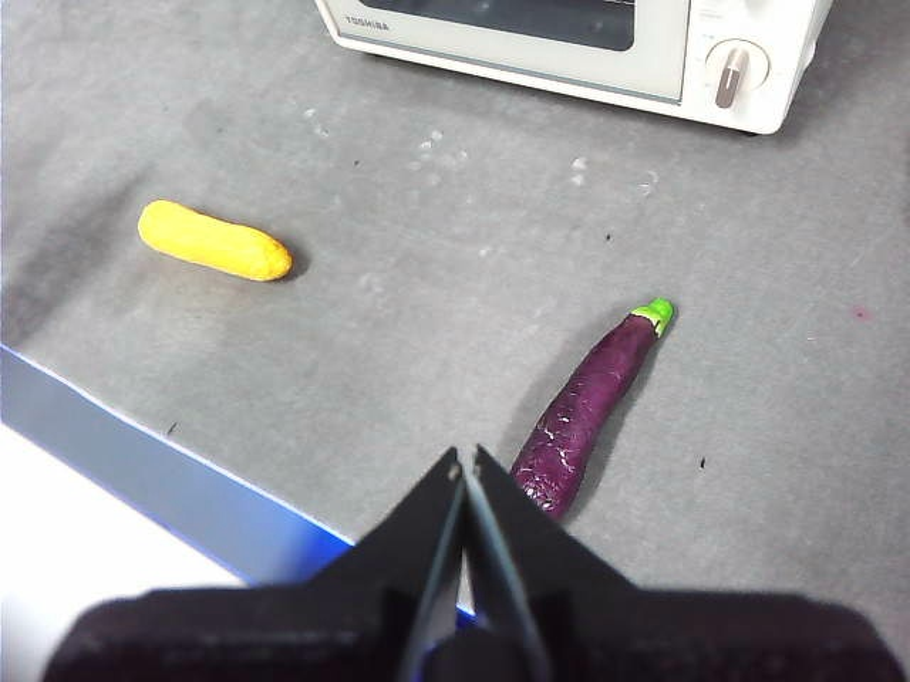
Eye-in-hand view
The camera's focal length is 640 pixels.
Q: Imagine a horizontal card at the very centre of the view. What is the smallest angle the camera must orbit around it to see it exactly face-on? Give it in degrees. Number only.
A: 28
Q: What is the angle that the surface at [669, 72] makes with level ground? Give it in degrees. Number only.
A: 89
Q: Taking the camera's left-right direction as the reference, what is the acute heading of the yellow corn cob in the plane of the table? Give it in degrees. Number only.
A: 25
